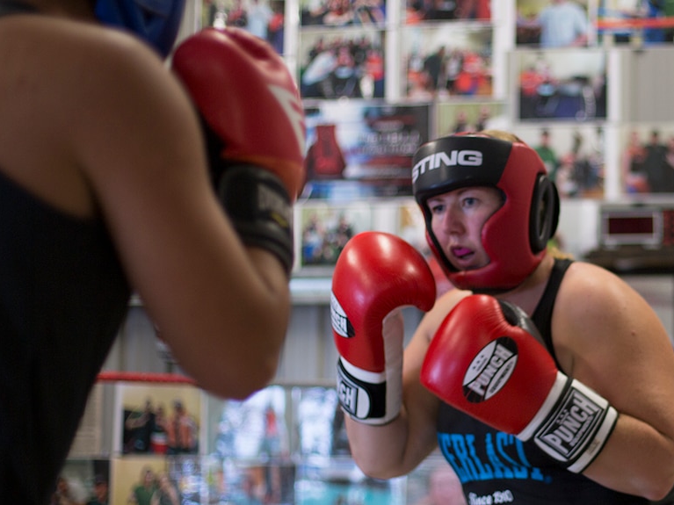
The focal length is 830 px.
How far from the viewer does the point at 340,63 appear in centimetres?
421

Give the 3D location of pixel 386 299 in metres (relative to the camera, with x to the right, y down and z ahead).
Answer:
(0.09, 0.08, 1.46)

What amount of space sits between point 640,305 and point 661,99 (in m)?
2.67

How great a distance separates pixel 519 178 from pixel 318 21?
117 inches

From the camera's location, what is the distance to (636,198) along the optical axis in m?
3.82

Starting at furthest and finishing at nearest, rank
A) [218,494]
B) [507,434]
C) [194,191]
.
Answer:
[218,494], [507,434], [194,191]

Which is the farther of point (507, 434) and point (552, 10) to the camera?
point (552, 10)

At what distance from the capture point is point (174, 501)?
149 inches

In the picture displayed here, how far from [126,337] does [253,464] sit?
1.02 m

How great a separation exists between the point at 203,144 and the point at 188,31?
13.1ft

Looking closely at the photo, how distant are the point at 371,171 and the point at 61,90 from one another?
353 cm

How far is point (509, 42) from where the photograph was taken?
159 inches

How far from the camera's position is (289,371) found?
416cm

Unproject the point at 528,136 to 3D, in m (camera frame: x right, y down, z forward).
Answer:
(0.91, -0.55, 3.95)

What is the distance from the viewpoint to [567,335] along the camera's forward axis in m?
1.49

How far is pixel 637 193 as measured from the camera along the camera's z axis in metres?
3.82

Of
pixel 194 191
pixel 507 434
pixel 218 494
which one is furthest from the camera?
pixel 218 494

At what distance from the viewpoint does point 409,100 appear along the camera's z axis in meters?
4.11

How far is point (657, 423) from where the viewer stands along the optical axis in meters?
1.40

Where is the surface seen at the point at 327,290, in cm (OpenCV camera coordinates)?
(-5, 18, 402)

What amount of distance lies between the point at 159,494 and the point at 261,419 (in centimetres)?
57

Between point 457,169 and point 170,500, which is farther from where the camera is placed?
point 170,500
